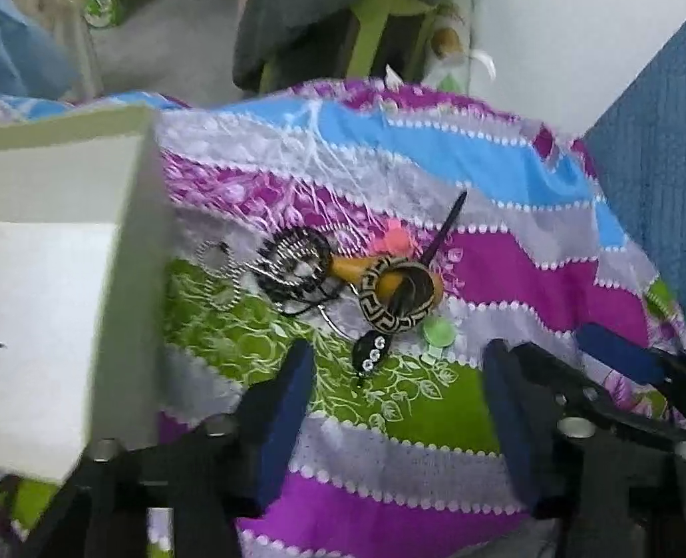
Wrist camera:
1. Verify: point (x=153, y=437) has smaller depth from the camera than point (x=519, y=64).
yes
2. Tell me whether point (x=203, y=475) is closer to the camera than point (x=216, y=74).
yes
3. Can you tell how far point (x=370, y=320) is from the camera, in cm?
24.7 centimetres
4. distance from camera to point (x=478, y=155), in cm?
35.2 centimetres
